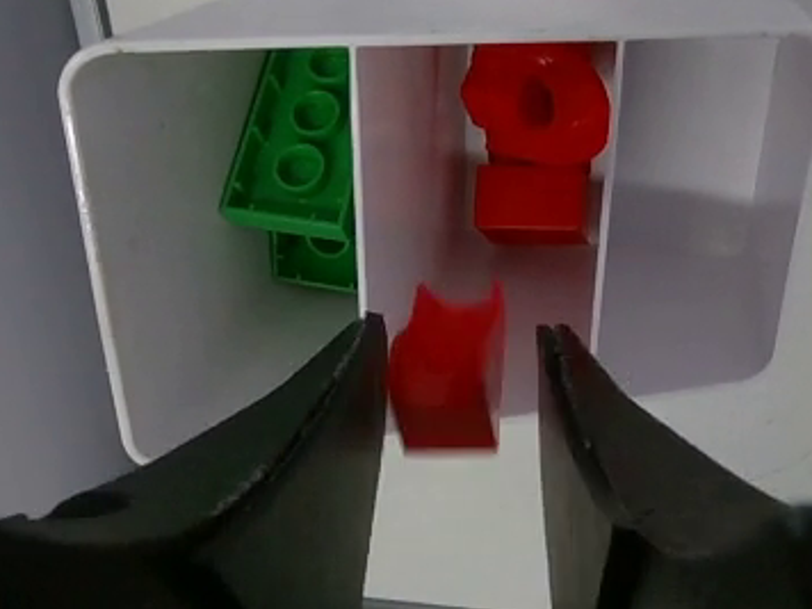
If this photo were rotated a quarter turn clockwise, which part would the red block seen at (528, 204) end up in, top or bottom?
(a) bottom
(b) top
Answer: (a)
A person stands across from the camera looking straight at it. To that person, is the red block seen at (528, 204) on the left or right side of the green lego block seen at (288, 181)?
(a) left
(b) right
Answer: (a)
From the wrist camera's view, which side of the green lego block seen at (288, 181) faces toward the gripper: right or left?
(a) right
(b) left
Answer: (a)
